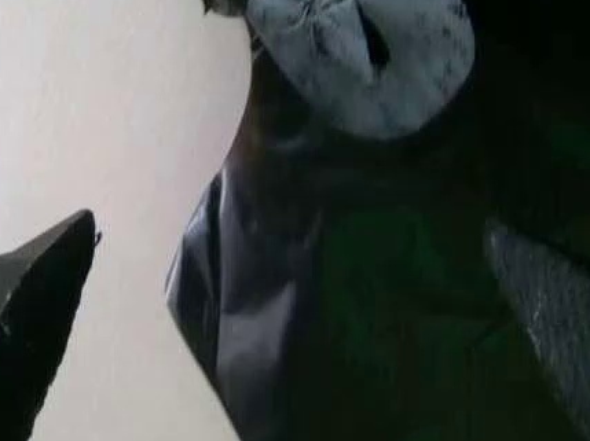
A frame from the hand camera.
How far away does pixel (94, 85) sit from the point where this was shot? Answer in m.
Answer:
~0.240 m
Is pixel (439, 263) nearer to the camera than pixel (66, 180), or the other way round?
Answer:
pixel (439, 263)
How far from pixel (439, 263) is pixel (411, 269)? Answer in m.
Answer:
~0.009 m
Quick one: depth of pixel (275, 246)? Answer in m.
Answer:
~0.172 m
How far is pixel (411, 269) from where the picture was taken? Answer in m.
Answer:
~0.164 m
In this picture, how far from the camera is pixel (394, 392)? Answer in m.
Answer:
~0.185 m
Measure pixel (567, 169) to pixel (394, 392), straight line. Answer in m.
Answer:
~0.086 m
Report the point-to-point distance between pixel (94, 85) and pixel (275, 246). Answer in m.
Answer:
~0.141 m
